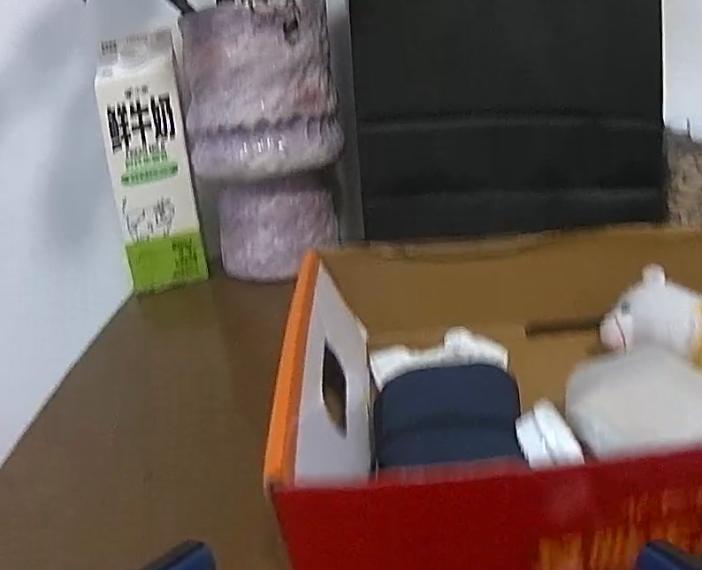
Q1. distance camera the black paper bag at pixel [504, 58]
Measure in meters.
A1. 0.501 m

Q2. Next, the distance between the milk carton at pixel [150, 164] and the black paper bag at pixel [504, 58]. Measure in meters.
A2. 0.311 m

Q3. I want to know how far the milk carton at pixel [150, 164] is from the camera. Measure in meters.
A3. 0.563 m

Q4. Between the pale pouch at pixel [654, 403] and the spot at [242, 57], which is at greater depth?
A4. the spot at [242, 57]

Q5. how far away is the spot at [580, 221] from the camera in this shot
Measure in meters.
A5. 0.536 m

Q6. What depth would a depth sensor at the camera report for the spot at [282, 232], in meters?
A6. 0.566 m

